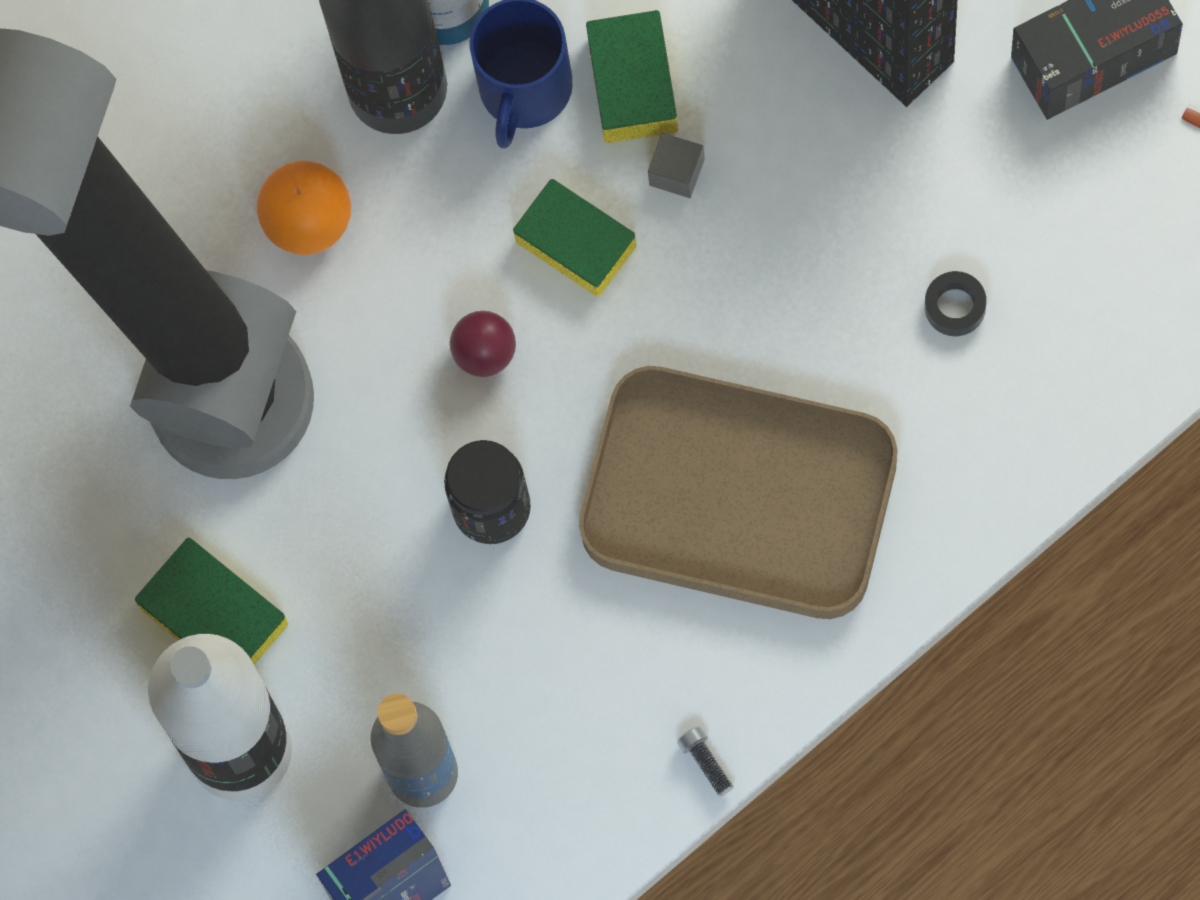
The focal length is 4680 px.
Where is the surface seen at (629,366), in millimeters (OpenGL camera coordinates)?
(25, 72, -4011)

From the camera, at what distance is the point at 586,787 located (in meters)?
3.912

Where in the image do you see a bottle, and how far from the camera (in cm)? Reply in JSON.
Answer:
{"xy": [413, 752], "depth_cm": 375.8}

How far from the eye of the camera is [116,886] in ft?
12.828

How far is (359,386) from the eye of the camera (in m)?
4.019

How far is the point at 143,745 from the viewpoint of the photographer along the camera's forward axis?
394.2 cm

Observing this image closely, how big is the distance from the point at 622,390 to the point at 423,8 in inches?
14.72

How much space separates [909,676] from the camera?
4.755m

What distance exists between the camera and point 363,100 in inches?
158.08

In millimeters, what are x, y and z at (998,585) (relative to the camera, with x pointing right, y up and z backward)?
(337, -114, -3951)

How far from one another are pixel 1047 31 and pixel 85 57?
0.961 metres

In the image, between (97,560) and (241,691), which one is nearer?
(241,691)

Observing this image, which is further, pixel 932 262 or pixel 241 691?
pixel 932 262

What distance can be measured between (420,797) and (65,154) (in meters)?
0.733

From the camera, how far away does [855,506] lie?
3.963 meters

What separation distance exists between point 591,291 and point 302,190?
26.3cm

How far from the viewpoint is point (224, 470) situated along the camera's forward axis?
397.2 centimetres

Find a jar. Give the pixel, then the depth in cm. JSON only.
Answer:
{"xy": [487, 492], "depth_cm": 387.9}
